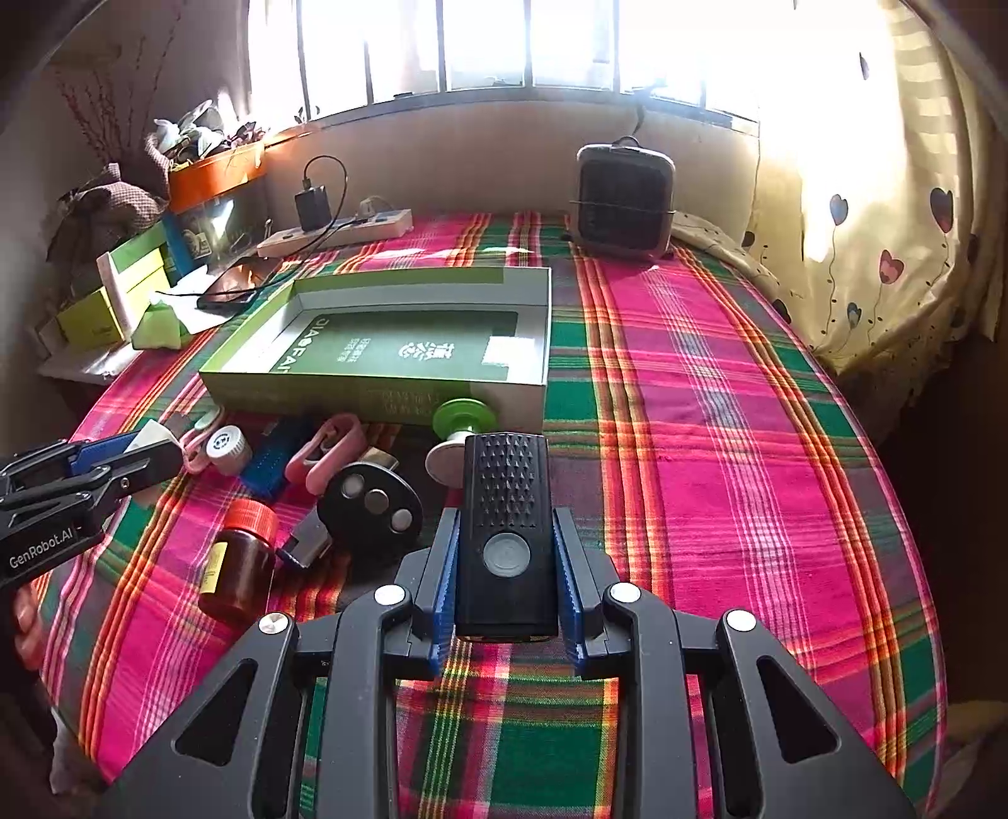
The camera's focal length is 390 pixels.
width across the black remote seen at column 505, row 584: 25 mm.
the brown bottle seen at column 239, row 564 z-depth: 126 mm.
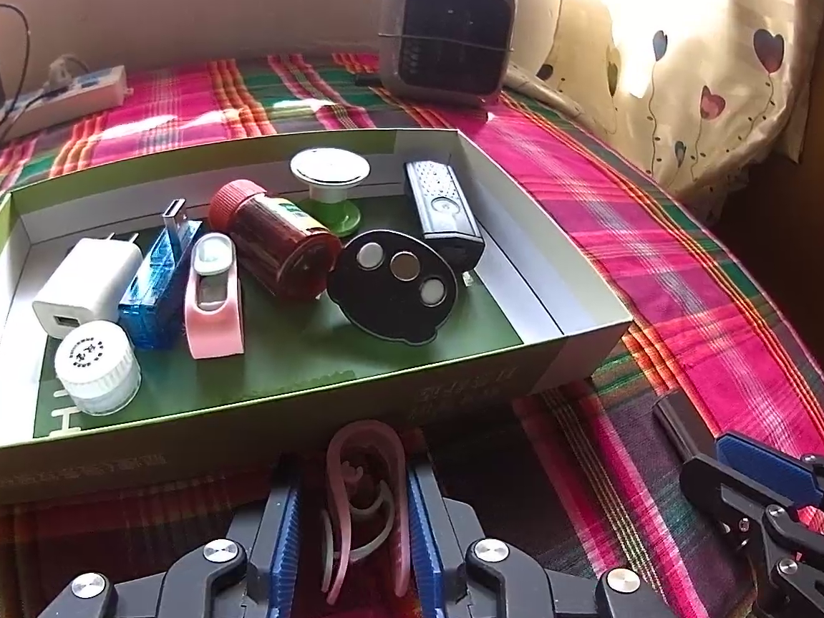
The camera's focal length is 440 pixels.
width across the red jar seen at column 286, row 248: 30 mm.
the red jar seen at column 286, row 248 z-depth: 147 mm.
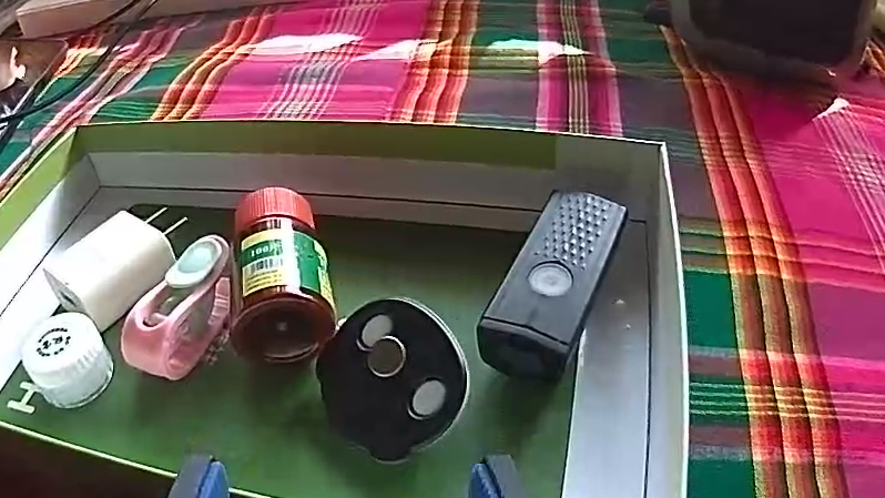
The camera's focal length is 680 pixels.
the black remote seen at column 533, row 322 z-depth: 180 mm.
